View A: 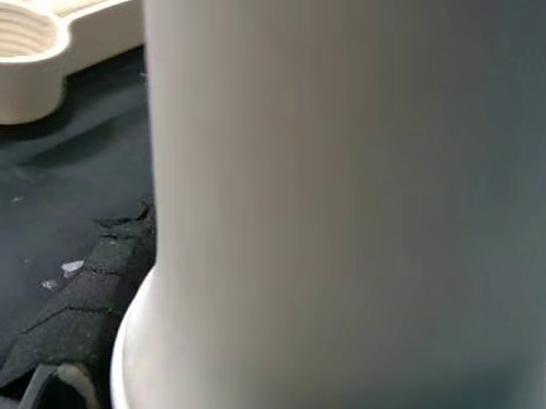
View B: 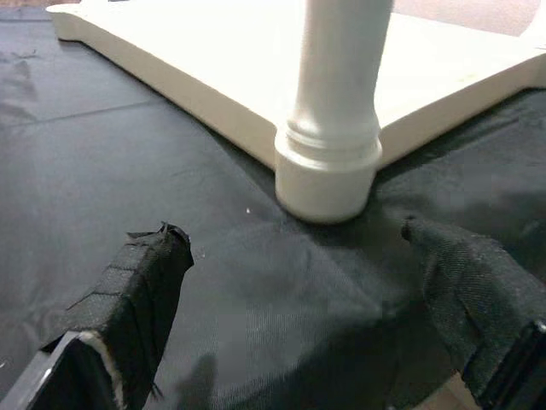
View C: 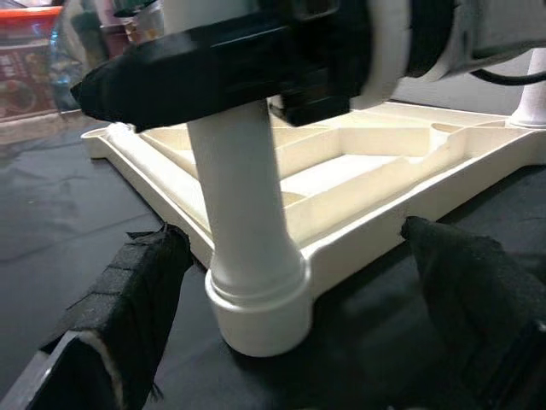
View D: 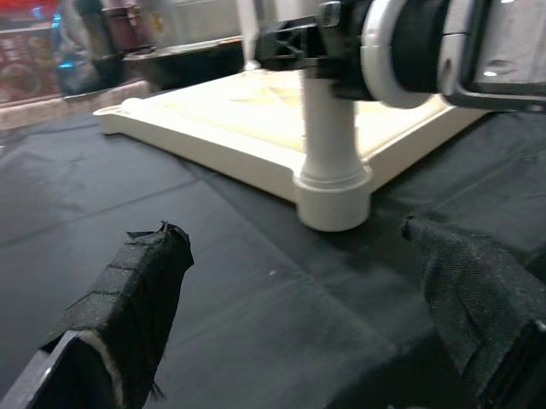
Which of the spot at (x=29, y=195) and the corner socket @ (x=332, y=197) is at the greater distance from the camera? spot at (x=29, y=195)
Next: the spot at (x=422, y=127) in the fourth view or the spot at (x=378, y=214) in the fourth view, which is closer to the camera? spot at (x=378, y=214) in the fourth view
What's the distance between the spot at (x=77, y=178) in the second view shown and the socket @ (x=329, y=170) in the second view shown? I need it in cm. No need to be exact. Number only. 14
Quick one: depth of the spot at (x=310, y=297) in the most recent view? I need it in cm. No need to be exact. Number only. 18
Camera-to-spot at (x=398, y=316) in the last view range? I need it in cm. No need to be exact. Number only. 16
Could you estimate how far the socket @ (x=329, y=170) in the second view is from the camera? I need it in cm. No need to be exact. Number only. 15
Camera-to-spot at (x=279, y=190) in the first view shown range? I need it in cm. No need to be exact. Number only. 5
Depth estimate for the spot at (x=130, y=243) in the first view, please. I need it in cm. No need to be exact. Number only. 8
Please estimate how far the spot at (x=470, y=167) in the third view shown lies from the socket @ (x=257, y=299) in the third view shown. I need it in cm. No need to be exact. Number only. 18
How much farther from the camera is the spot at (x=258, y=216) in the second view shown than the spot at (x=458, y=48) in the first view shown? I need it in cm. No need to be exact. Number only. 13
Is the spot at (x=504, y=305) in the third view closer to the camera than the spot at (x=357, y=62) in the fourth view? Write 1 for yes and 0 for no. 1
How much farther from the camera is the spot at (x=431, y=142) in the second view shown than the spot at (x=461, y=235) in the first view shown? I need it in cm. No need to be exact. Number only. 18
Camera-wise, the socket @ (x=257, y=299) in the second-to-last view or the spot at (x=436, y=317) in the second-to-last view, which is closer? spot at (x=436, y=317) in the second-to-last view
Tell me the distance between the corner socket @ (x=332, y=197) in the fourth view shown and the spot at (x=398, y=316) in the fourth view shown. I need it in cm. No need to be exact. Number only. 8
